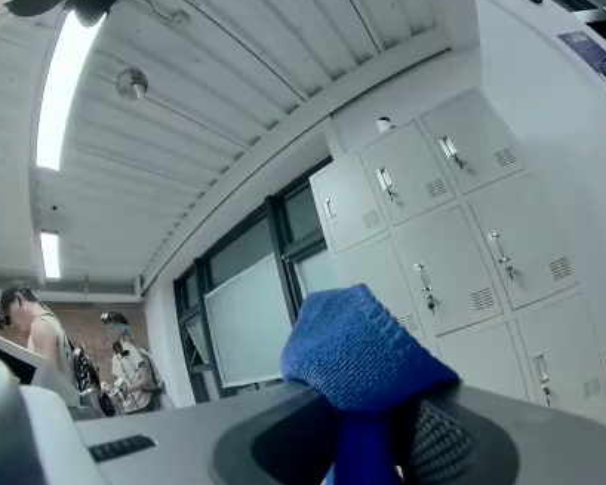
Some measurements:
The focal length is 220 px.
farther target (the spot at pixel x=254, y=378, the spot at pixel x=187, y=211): spot at pixel x=187, y=211
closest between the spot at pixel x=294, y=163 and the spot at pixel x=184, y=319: spot at pixel x=294, y=163
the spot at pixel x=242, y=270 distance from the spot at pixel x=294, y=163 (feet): 4.7
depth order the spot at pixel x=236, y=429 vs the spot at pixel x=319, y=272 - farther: spot at pixel x=319, y=272
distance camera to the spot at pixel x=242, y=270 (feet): 9.2
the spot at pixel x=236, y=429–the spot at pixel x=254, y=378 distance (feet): 9.0
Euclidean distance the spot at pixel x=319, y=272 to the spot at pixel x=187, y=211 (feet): 6.5
